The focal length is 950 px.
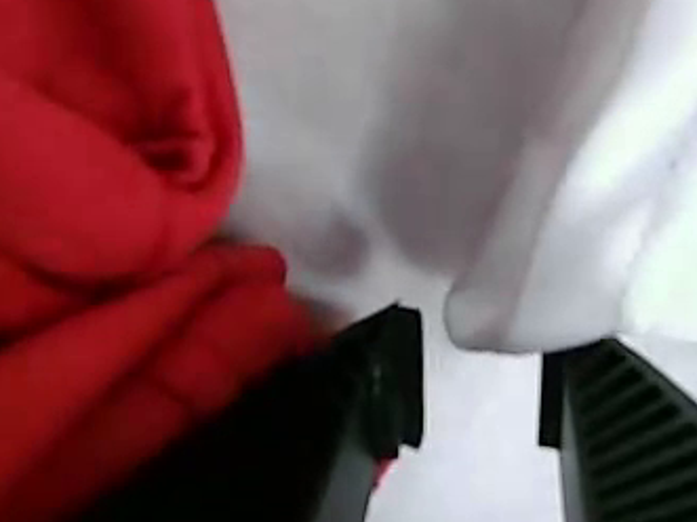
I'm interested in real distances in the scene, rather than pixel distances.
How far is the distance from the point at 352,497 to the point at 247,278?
0.027 metres

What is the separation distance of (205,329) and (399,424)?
0.125ft

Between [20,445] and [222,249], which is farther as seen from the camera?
[222,249]

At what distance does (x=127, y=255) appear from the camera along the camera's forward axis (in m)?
0.085

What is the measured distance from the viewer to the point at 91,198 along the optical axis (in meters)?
0.080

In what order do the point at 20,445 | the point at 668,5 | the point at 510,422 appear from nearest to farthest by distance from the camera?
the point at 20,445
the point at 668,5
the point at 510,422

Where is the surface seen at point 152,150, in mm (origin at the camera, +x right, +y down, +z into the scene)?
(-18, -11, 93)

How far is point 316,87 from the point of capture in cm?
10.6

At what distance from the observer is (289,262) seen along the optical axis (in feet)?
0.417

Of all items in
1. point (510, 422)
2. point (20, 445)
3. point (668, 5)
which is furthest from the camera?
point (510, 422)

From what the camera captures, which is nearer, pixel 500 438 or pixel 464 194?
pixel 464 194

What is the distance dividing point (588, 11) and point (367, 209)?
38 millimetres

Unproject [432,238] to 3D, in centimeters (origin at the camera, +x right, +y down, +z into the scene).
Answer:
(1.1, -0.3, 12.5)

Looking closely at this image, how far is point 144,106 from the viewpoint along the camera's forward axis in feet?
0.300

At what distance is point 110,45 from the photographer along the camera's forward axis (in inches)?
3.36

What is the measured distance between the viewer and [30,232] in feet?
0.249

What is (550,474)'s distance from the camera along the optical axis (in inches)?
6.86

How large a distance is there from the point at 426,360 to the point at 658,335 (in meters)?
0.035

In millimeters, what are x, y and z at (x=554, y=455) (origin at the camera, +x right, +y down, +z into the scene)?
(37, 35, 169)

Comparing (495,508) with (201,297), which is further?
(495,508)

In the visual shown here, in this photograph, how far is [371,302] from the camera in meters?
0.134

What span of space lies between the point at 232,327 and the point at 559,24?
0.155 ft

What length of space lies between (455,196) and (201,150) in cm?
3.7
